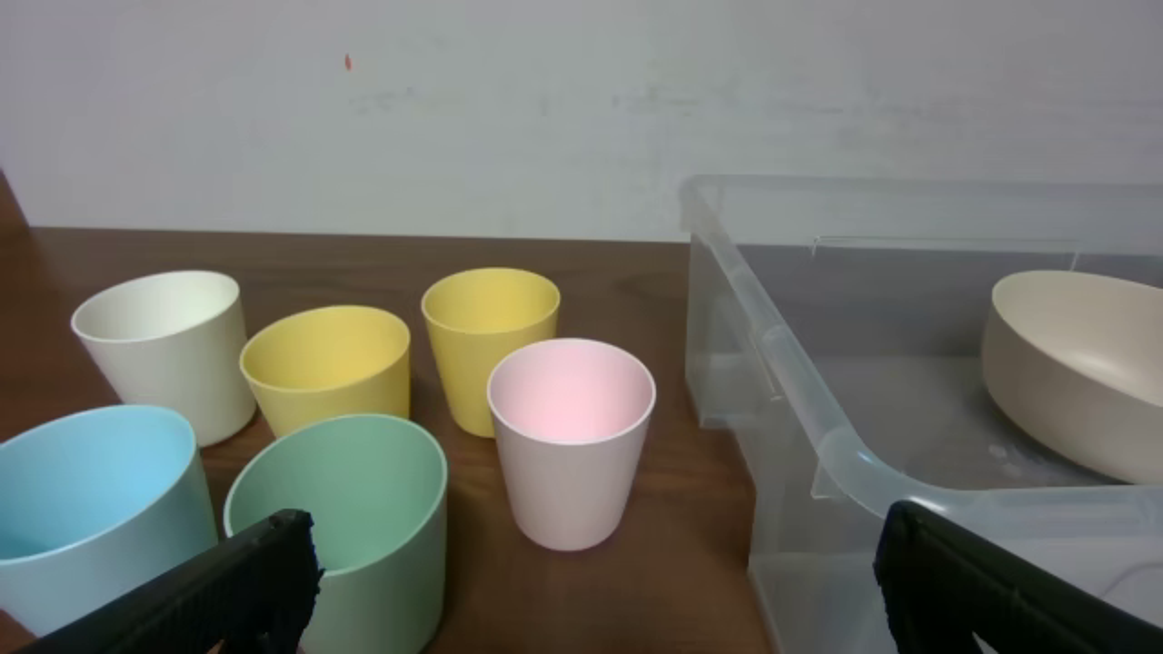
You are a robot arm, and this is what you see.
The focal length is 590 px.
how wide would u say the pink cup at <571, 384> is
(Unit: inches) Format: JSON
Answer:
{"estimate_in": 2.6}
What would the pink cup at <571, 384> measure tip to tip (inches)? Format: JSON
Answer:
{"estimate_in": 3.8}
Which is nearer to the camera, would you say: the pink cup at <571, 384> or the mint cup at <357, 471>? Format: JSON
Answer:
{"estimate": "mint cup"}
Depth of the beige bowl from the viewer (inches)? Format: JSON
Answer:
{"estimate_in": 11.9}
